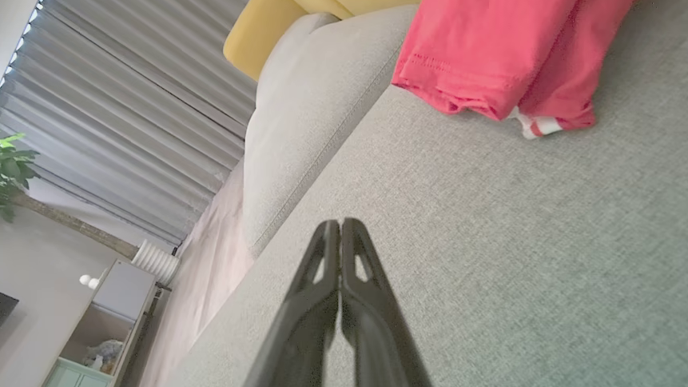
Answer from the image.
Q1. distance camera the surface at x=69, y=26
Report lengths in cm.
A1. About 323.0 cm

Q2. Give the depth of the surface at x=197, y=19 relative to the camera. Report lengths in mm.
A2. About 3376 mm

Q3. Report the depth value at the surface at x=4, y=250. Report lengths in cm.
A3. About 276.9 cm

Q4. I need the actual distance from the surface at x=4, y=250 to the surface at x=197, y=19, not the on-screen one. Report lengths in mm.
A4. About 2365 mm

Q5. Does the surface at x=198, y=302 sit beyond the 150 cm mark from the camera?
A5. Yes

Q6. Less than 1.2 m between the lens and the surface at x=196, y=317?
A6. No

